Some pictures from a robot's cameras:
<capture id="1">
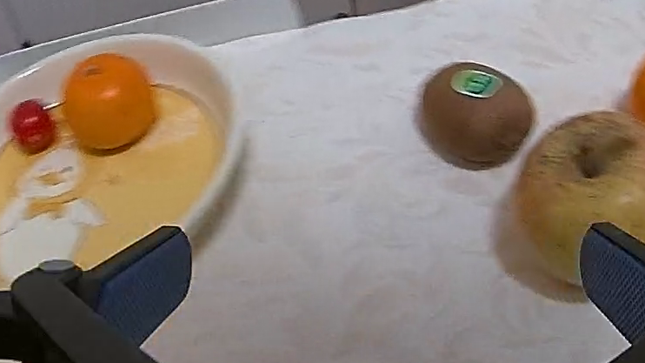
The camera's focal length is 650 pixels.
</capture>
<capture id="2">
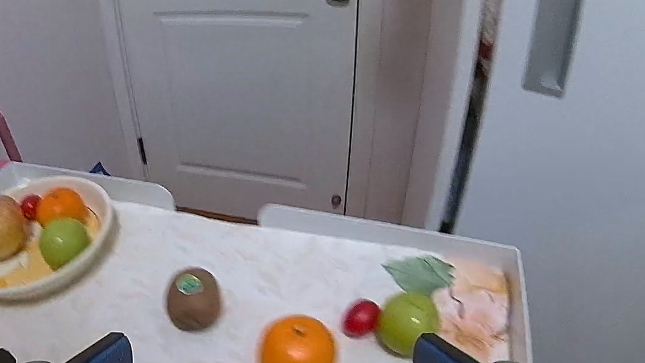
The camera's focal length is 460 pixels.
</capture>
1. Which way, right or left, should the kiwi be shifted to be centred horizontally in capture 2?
right
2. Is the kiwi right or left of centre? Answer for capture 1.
right
